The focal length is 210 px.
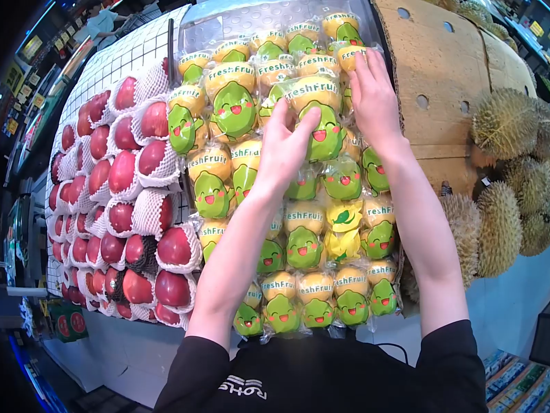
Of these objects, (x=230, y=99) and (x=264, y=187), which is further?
(x=230, y=99)

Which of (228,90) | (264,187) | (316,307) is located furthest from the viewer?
(316,307)

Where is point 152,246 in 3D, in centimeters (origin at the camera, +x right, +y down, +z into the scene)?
(-26.4, 8.2, 39.1)

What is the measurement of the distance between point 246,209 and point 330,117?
0.157 meters

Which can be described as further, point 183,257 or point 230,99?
point 183,257

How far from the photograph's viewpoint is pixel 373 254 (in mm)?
356

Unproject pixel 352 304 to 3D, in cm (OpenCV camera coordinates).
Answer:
(14.4, 18.6, 35.3)

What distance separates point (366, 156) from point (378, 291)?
0.257 metres

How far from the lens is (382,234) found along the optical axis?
1.118 ft

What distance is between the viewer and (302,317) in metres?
0.380

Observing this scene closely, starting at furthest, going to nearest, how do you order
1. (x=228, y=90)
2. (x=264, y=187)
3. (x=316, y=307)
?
(x=316, y=307), (x=228, y=90), (x=264, y=187)

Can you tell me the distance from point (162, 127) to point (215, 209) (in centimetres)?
19.5

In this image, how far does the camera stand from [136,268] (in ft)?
1.217

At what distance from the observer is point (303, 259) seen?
366 mm

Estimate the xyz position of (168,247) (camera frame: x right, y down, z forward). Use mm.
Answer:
(-212, 78, 373)

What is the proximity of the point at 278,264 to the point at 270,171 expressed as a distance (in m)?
0.201

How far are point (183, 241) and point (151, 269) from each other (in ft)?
0.349

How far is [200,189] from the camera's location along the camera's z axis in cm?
34.7

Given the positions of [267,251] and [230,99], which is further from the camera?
[267,251]

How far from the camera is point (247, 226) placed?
0.854 feet

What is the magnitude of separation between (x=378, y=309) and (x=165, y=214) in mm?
465

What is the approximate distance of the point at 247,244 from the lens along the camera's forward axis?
268mm

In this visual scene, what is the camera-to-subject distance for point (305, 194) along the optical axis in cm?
36.0
